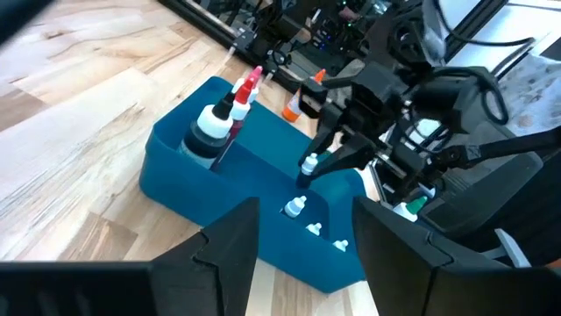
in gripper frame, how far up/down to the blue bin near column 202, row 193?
The gripper should go 5.6 cm down.
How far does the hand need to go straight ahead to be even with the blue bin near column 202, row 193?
Roughly 12.7 cm.
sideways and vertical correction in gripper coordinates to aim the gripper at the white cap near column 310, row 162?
It's 2.2 cm right and 6.1 cm down.
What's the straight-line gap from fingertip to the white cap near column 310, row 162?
roughly 22.7 cm
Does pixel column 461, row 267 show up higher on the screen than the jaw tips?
No.
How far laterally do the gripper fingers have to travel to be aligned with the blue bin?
Roughly 8.1 cm left.
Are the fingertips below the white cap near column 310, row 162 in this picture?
Yes.
